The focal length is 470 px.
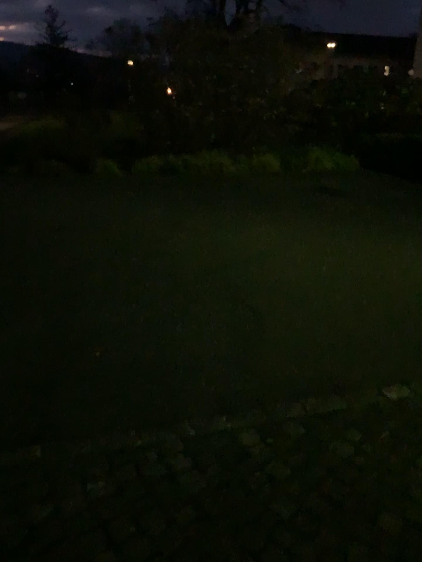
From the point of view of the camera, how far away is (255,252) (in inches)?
169

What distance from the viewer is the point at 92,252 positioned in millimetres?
4242

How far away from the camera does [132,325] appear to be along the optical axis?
299 cm

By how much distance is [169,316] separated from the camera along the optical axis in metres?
3.11

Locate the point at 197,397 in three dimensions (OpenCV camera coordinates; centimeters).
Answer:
(-6, 60, 232)

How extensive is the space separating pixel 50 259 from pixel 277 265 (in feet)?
6.38

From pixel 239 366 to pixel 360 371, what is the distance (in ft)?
2.13

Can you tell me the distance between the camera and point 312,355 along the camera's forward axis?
2.69m

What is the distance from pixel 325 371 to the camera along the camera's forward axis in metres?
2.54

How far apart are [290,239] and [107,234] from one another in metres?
1.83

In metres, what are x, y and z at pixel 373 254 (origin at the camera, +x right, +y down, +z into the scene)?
(1.51, -0.19, 4.34)

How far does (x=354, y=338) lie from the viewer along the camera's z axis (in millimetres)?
2875

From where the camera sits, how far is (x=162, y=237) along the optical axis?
4.71 meters

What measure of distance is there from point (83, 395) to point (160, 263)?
1.84 m

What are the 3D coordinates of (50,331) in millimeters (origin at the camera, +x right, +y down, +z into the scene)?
(-970, 345, 2867)

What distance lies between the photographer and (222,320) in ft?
10.1
